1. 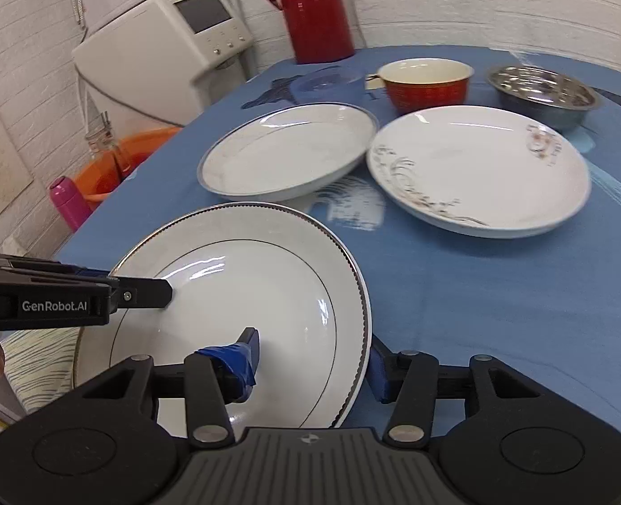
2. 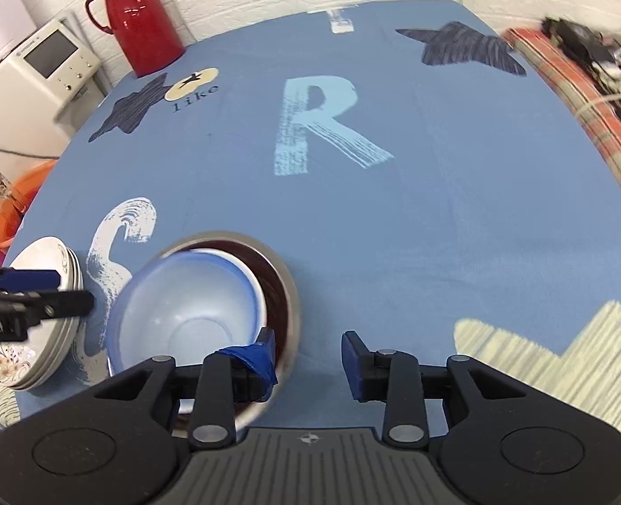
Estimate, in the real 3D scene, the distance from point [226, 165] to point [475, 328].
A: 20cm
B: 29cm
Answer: B: 29cm
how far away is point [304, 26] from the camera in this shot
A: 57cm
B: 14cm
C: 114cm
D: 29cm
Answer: A: 57cm
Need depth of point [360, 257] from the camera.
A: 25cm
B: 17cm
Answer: A: 25cm
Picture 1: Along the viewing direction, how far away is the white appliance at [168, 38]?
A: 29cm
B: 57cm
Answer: B: 57cm
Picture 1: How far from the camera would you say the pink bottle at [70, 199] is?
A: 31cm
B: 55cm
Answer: B: 55cm
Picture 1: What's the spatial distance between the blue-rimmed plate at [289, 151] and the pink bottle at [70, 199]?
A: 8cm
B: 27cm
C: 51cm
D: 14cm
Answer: C: 51cm
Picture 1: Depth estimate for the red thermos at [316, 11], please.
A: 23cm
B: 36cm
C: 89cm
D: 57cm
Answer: D: 57cm
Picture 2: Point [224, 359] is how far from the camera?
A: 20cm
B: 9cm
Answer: B: 9cm
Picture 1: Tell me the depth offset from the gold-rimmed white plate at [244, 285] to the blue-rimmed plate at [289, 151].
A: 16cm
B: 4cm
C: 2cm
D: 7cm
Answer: A: 16cm
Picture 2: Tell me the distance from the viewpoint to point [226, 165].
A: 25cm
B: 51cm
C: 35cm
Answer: C: 35cm
